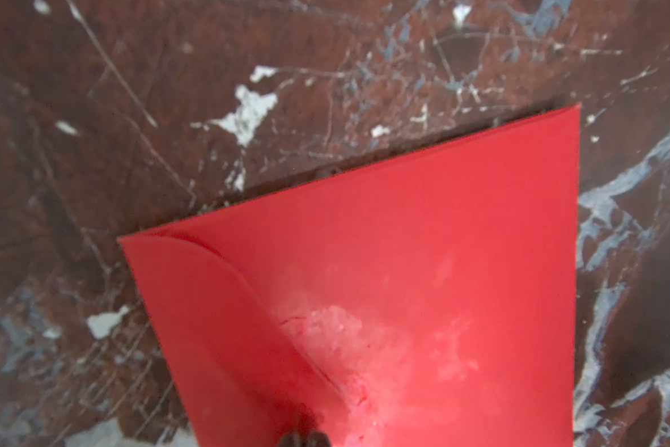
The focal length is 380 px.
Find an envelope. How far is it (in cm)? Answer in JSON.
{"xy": [361, 306], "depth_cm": 9.2}
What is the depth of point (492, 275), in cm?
10.1
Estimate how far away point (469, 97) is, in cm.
9.0
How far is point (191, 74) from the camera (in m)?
0.073
